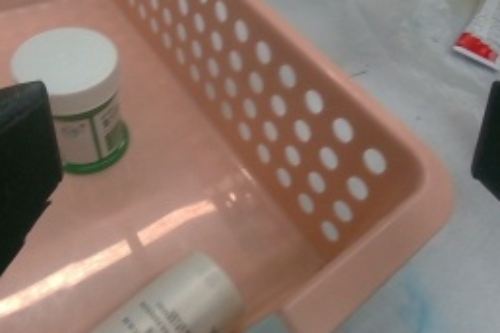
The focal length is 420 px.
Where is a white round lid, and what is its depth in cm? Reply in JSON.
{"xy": [66, 57], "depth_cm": 16.7}
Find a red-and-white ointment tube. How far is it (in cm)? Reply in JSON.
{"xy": [477, 45], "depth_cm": 29.0}
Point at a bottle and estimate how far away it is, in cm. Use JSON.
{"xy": [179, 316], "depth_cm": 13.2}
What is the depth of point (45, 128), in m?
0.077
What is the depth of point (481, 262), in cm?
19.3
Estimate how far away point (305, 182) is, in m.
0.170
